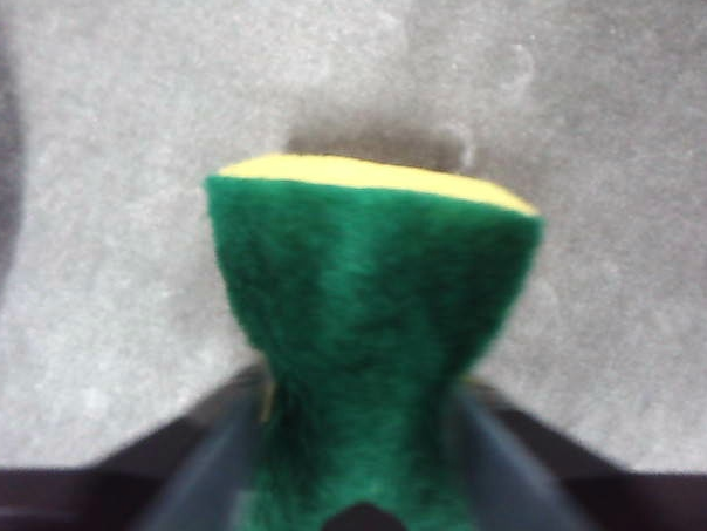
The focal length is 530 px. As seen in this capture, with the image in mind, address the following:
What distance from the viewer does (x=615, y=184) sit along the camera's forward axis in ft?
0.435

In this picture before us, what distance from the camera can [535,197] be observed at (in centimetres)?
13.4

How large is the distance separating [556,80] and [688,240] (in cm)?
5.2

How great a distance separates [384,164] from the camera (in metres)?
0.132

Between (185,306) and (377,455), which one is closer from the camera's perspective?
(377,455)

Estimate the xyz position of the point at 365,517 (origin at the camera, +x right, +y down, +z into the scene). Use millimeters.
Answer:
(2, 49, 102)

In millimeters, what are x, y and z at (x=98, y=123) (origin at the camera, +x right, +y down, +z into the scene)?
(-66, -37, 137)

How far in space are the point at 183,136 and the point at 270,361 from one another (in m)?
0.063

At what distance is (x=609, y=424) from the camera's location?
0.140 meters

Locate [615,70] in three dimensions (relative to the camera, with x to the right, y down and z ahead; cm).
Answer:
(6.4, -4.7, 12.9)

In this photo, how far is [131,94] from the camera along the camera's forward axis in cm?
13.6

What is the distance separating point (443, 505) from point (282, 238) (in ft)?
0.229

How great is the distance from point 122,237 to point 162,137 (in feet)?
0.093

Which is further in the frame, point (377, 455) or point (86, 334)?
point (86, 334)

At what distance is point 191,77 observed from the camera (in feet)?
0.442

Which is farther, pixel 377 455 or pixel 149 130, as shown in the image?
pixel 149 130

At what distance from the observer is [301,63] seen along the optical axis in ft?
0.437

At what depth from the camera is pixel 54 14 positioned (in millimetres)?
135

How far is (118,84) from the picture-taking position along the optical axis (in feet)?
0.446

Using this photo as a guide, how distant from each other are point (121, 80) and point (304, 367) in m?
0.087

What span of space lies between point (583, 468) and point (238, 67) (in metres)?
0.116
